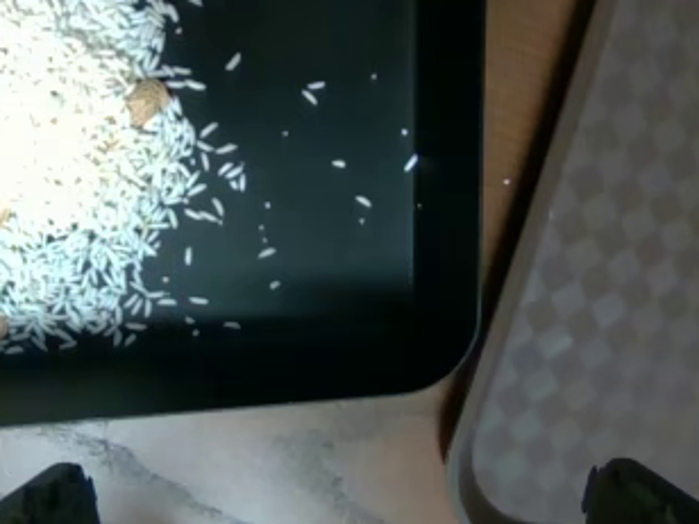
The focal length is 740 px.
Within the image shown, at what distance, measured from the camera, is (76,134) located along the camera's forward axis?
0.236 m

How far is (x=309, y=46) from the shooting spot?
0.246m

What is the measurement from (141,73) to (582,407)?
20.8cm

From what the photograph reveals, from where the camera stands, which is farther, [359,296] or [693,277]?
[693,277]

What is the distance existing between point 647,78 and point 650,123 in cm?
1.7

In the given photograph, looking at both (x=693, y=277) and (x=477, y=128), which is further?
(x=693, y=277)

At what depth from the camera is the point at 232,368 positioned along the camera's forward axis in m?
0.255

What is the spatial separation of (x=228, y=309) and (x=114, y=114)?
7.6 centimetres

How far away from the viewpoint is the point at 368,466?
28.6cm

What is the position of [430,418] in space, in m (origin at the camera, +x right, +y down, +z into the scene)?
(0.031, 0.060, 0.287)

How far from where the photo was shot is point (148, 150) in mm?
242

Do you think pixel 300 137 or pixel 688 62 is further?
pixel 688 62

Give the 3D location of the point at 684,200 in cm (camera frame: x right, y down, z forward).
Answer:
(12.9, -2.4, 28.5)

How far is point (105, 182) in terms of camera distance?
24.1 centimetres

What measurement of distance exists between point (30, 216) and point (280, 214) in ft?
0.270

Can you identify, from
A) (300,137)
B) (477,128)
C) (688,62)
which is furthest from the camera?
(688,62)

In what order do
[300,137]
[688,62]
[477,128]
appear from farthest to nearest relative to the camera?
[688,62], [300,137], [477,128]

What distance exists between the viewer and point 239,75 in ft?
0.799

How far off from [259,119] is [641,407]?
0.623 ft

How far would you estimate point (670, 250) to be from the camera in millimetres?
289

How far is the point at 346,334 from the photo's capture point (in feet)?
0.880

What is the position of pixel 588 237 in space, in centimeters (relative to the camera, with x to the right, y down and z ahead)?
(9.0, -1.0, 28.0)
